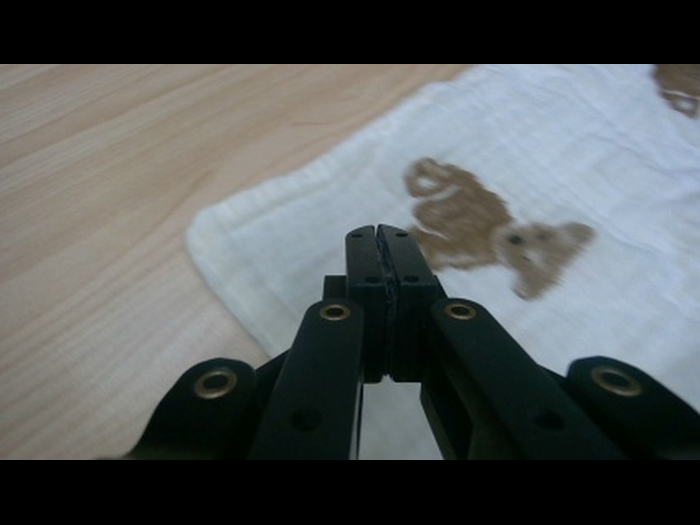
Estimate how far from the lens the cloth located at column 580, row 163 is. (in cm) approx. 16.6 centimeters
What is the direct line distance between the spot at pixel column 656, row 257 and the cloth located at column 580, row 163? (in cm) approx. 5.2 centimeters
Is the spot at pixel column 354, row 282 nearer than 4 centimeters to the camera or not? nope
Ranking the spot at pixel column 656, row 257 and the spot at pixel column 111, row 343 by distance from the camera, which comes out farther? the spot at pixel column 656, row 257
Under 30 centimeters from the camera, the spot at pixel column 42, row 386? yep
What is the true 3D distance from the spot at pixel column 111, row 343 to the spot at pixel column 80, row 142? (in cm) approx. 9.8 centimeters
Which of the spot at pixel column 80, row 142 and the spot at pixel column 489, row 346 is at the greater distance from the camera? the spot at pixel column 80, row 142
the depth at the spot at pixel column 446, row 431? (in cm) approx. 7.0 centimeters
